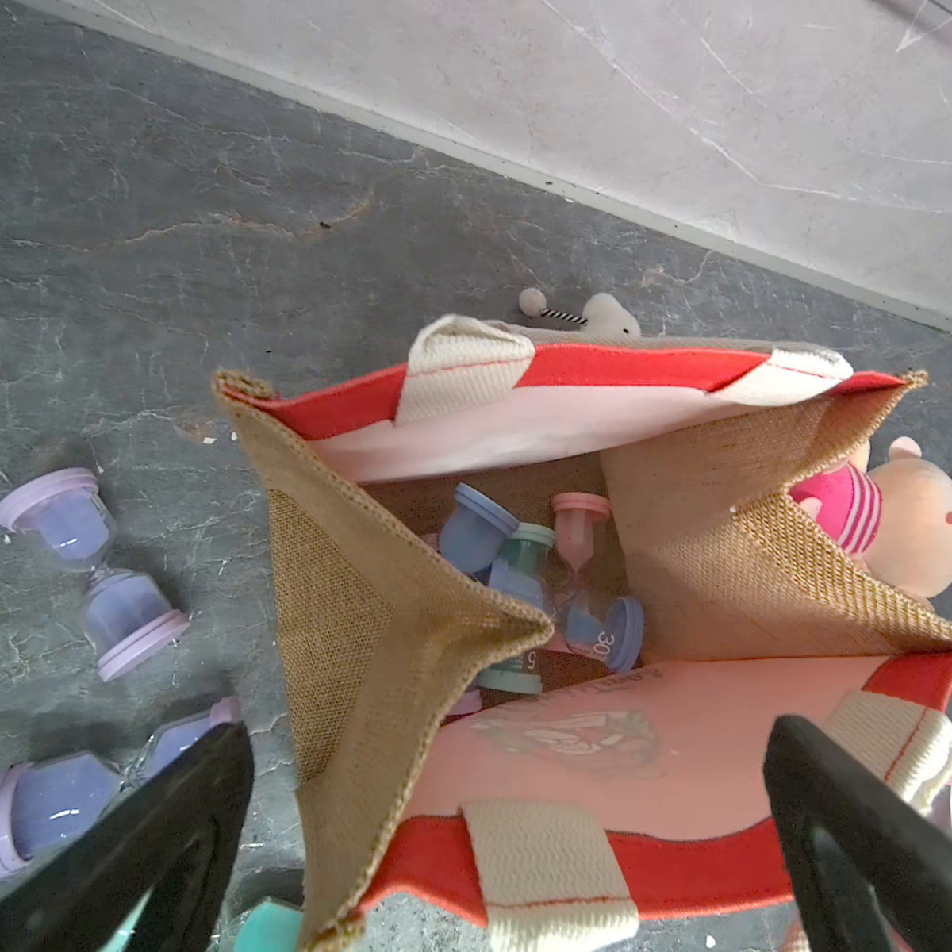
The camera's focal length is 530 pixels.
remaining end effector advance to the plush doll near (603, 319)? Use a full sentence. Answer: The forward distance from the fingertips along the approach axis to the plush doll near (603, 319) is 36.6 cm.
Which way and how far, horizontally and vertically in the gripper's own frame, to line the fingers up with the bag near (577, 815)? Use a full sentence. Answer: The gripper should go 2.0 cm to the right and 7.0 cm down.
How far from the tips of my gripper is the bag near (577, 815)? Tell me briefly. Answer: The bag near (577, 815) sits 7.9 cm from the gripper's fingertips.
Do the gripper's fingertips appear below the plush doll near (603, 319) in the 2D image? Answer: Yes.
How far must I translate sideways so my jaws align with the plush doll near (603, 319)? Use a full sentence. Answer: Compared with the fingertips, the plush doll near (603, 319) sits off to the side by 7.6 cm to the right.
